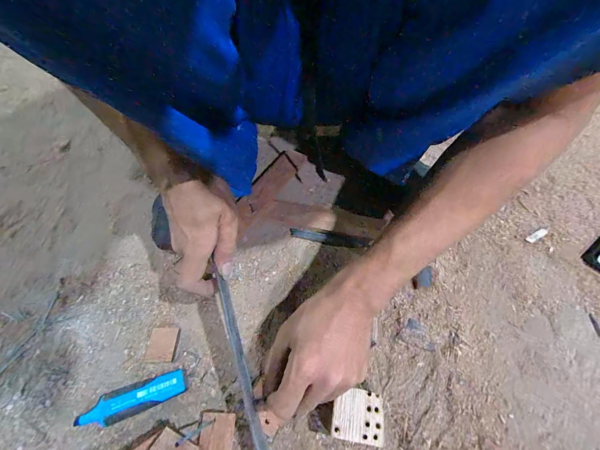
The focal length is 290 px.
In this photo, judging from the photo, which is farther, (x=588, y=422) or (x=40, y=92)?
(x=40, y=92)

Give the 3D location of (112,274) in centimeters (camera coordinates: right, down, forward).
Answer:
(-23.9, 6.3, 37.8)

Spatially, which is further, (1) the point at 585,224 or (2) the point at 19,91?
(2) the point at 19,91

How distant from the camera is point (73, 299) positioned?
0.359 m

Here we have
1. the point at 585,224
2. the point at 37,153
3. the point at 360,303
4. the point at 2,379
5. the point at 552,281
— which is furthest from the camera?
the point at 37,153

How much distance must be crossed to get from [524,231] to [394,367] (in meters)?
0.284

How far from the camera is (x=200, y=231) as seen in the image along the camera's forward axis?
28.7 cm

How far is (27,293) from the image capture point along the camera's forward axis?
0.366 m

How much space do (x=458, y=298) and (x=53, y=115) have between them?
756 mm

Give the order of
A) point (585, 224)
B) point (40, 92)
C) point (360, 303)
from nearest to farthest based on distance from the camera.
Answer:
1. point (360, 303)
2. point (585, 224)
3. point (40, 92)

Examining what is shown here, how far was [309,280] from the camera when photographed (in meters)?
0.379

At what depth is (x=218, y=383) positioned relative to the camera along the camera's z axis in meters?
0.312

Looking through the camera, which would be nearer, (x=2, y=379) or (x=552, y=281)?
(x=2, y=379)

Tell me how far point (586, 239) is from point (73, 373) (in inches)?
26.56

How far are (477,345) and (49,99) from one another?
2.776 ft

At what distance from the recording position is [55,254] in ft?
1.297

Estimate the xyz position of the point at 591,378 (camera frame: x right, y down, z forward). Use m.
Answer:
(0.319, 0.168, 0.320)

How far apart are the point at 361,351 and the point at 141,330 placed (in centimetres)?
24.7

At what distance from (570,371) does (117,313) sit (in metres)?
0.519

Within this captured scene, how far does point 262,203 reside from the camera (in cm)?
42.8

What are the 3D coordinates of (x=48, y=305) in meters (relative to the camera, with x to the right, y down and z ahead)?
(-0.300, 0.096, 0.355)

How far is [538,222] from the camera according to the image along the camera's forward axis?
43.1 cm

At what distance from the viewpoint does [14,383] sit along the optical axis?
1.017 ft
